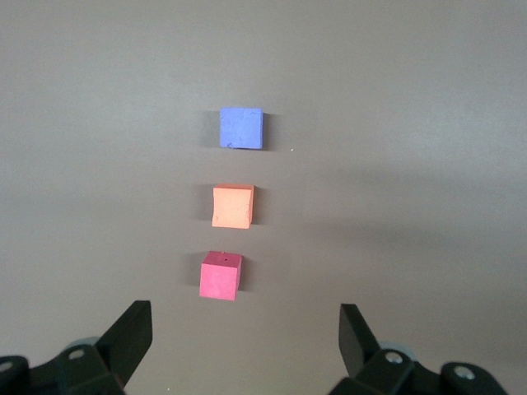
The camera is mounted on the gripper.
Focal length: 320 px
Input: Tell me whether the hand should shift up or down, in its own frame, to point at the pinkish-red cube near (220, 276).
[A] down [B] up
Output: [A] down
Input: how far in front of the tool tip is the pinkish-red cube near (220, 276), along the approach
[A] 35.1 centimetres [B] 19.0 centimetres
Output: [A] 35.1 centimetres
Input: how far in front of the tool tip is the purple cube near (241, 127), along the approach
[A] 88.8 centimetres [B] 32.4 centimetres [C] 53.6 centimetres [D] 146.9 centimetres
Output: [B] 32.4 centimetres
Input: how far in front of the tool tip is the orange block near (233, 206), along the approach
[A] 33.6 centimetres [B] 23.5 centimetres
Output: [A] 33.6 centimetres
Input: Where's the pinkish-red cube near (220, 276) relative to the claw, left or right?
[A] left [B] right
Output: [A] left
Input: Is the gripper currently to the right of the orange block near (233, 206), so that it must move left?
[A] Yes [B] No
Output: [A] Yes
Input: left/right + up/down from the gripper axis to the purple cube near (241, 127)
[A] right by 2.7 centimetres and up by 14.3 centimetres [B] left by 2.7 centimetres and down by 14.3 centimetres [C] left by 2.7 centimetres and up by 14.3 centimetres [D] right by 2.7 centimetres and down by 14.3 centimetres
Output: [C] left by 2.7 centimetres and up by 14.3 centimetres
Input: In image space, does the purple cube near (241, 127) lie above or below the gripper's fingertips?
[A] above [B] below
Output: [A] above
